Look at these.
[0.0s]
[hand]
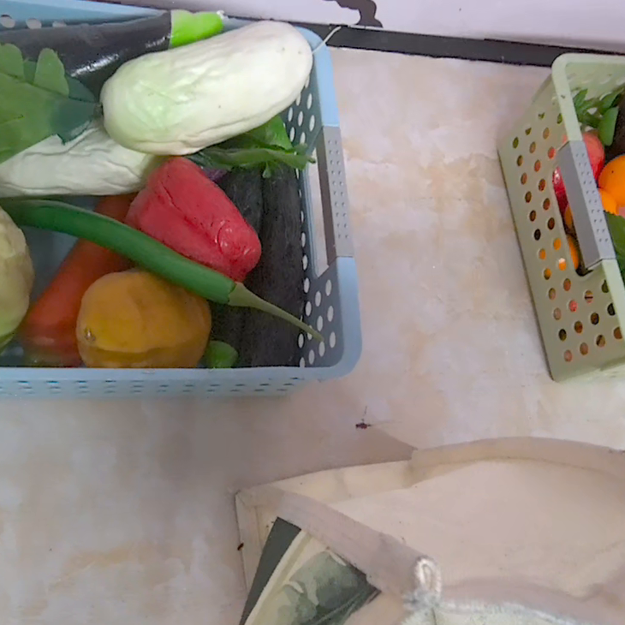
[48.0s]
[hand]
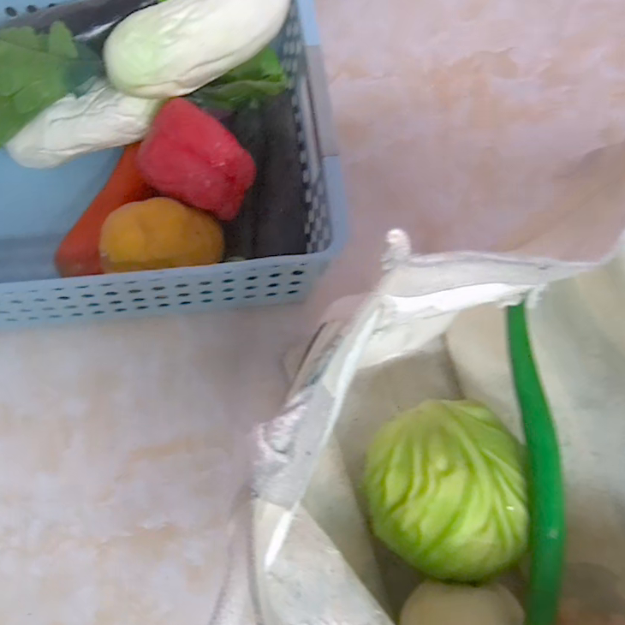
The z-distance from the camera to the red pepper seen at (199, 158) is 14.2 inches.
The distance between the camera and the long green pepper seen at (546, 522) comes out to 11.7 inches.
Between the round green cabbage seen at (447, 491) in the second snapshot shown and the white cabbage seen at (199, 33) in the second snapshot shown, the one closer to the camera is the round green cabbage.
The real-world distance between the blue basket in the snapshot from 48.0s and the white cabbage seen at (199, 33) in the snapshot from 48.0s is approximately 6.3 inches.
